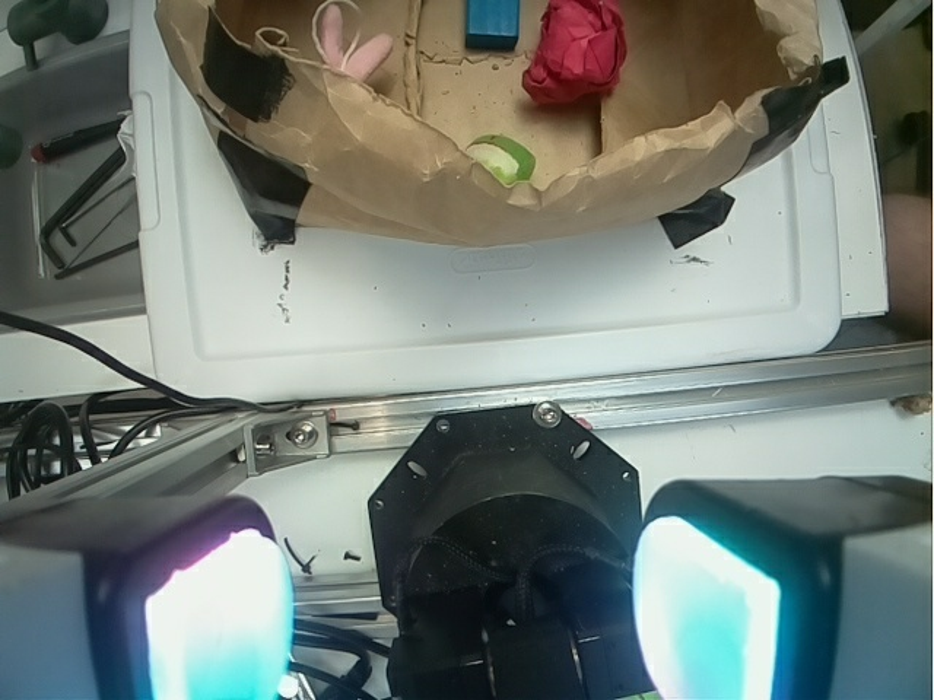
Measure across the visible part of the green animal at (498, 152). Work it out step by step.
Actual span ≈ 3.5 cm
Endpoints: (482, 138), (529, 179)
Span in the image = sqrt((529 - 482)^2 + (179 - 138)^2) = 62 px
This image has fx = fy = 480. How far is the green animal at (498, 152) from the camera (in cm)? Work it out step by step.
Distance = focal length * actual span / span in the image = 480 * 3.5 / 62 = 27.1 cm
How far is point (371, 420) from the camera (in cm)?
27.6
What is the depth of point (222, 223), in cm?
28.0
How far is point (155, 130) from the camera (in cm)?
27.6
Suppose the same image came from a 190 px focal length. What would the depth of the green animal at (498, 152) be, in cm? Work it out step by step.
Distance = focal length * actual span / span in the image = 190 * 3.5 / 62 = 10.7 cm
